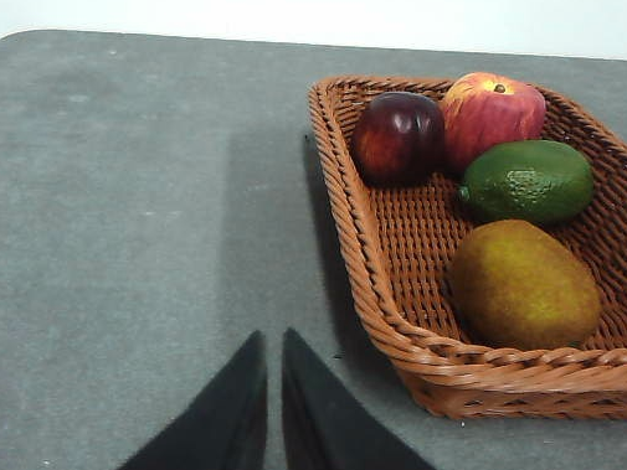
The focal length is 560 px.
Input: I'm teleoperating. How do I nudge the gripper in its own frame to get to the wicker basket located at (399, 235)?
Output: Move 3.0 in right, 2.5 in down and 8.4 in forward.
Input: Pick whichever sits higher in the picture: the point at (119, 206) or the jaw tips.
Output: In the picture, the point at (119, 206) appears higher than the jaw tips.
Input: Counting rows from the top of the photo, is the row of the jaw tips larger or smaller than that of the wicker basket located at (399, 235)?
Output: The row number is larger for the jaw tips.
